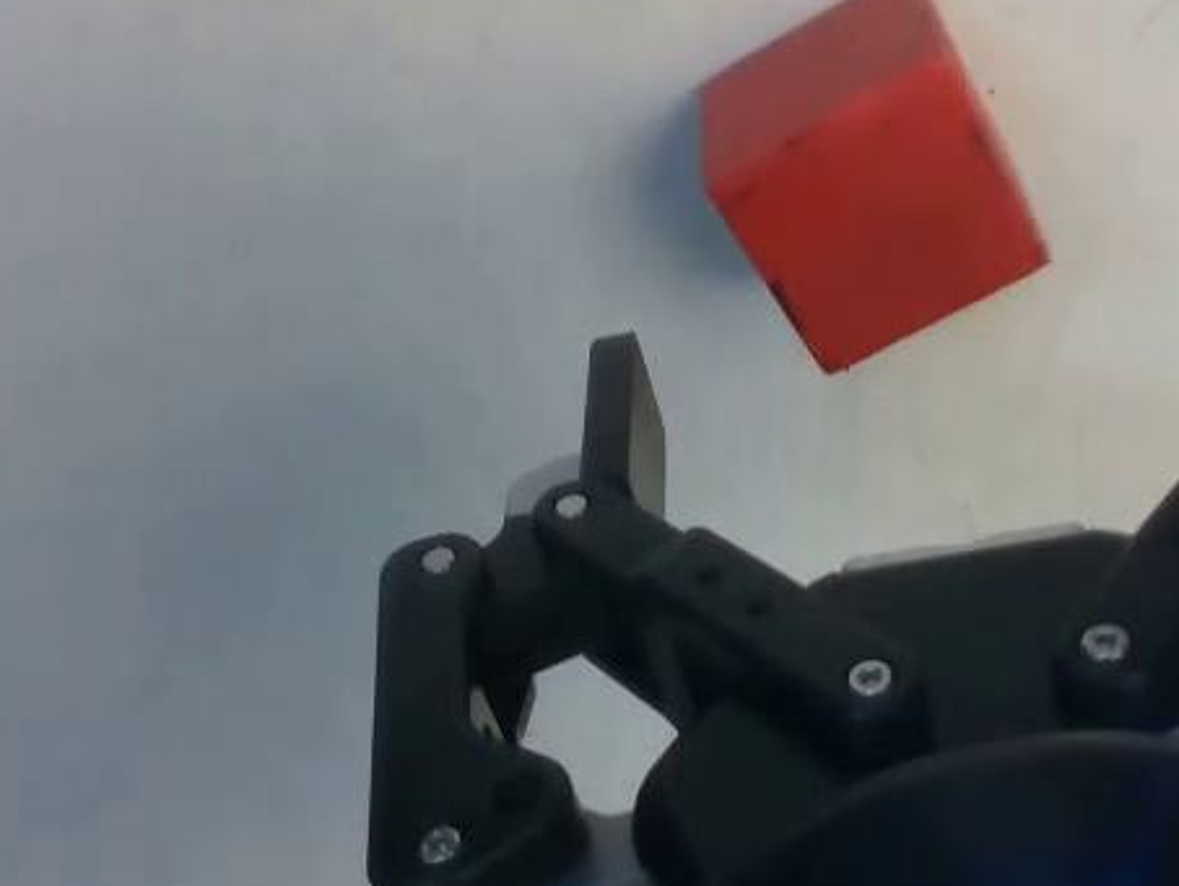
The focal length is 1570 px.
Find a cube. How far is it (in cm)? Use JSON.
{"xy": [871, 167], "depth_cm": 28.8}
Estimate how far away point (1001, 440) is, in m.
0.385
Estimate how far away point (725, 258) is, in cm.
35.4
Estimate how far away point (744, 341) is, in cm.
36.7
